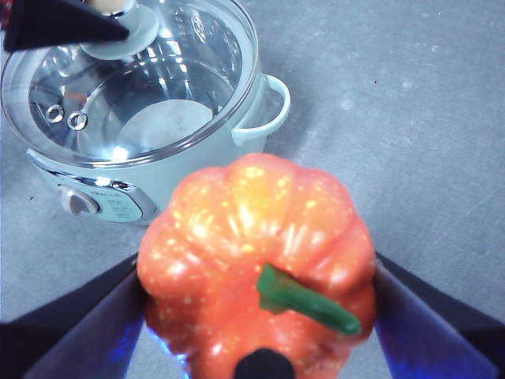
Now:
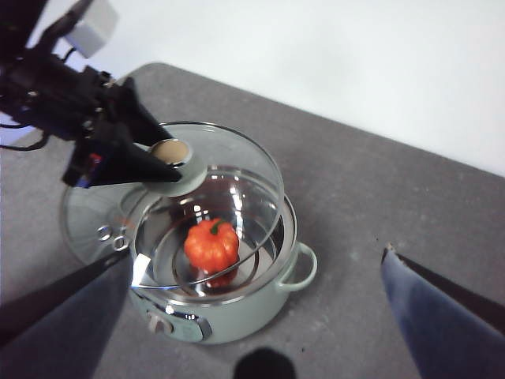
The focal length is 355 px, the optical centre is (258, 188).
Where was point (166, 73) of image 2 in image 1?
out of view
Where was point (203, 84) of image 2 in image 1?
out of view
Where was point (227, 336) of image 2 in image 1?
hidden
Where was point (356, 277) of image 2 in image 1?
[348, 130]
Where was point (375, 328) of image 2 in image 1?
[375, 185]
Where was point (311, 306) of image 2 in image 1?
hidden
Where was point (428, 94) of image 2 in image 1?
out of view
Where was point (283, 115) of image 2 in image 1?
out of view
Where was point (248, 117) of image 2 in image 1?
out of view
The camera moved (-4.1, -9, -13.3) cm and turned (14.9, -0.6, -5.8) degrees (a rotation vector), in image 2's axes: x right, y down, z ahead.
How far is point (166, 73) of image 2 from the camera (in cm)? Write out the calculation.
In image 1: out of view, so can't triangulate
Depth by eye ≈ 103.0 cm
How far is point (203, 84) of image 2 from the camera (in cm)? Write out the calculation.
In image 1: out of view, so can't triangulate
Depth by eye ≈ 98.9 cm
